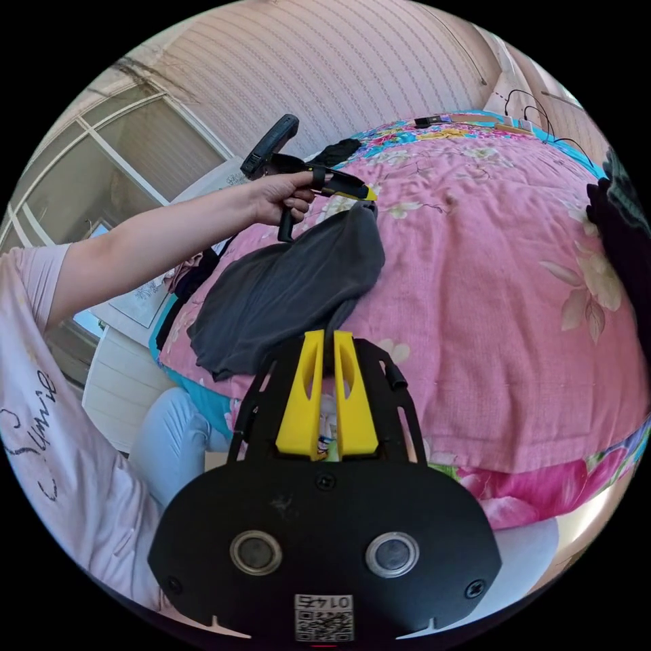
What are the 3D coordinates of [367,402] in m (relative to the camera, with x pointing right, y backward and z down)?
(0.016, -0.073, 0.028)

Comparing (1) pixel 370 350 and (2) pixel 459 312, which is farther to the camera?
(2) pixel 459 312

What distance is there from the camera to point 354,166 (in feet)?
1.449

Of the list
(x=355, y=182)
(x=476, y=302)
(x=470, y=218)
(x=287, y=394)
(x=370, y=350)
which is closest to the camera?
(x=287, y=394)

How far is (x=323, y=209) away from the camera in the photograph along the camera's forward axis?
39.3 centimetres

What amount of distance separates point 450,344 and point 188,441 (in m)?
0.509

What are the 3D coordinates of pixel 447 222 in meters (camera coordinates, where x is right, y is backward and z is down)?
(0.142, -0.174, -0.129)

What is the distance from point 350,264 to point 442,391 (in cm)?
15.4

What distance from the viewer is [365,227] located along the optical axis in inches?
7.53

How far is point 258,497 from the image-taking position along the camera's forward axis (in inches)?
1.52

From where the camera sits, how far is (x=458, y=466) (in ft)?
0.313

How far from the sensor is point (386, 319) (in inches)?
6.41

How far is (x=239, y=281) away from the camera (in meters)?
0.369

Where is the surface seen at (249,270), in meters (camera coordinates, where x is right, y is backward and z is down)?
(-0.165, -0.373, -0.131)

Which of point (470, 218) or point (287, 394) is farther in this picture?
point (470, 218)

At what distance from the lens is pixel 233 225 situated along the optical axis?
0.214 metres

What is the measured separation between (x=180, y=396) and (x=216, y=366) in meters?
0.257

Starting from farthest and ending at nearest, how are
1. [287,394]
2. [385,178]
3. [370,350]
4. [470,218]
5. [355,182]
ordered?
[385,178] > [355,182] > [470,218] > [370,350] > [287,394]

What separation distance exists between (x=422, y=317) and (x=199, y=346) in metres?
0.402

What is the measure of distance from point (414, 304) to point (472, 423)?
0.106m

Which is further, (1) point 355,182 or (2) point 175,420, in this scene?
(2) point 175,420

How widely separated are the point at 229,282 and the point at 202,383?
0.749 feet

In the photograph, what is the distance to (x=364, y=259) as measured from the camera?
18.6cm
